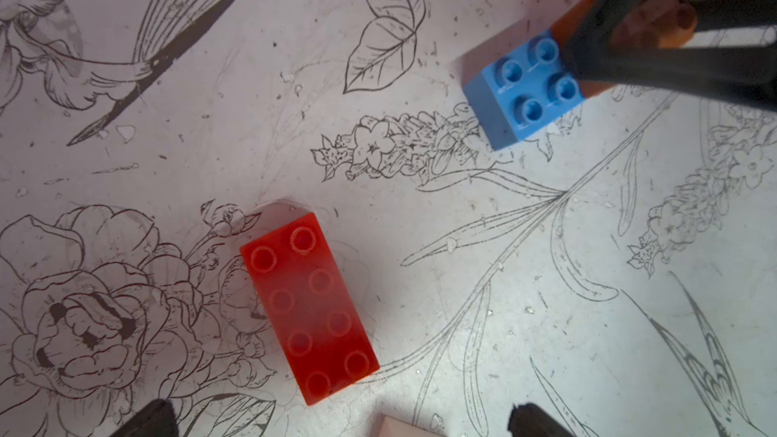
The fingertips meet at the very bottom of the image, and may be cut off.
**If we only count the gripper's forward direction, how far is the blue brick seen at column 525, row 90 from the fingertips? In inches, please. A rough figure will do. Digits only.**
3

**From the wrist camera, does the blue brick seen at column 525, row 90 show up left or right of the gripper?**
right

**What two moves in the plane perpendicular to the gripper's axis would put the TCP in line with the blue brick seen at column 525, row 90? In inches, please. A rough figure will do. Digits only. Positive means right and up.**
(3, 3)

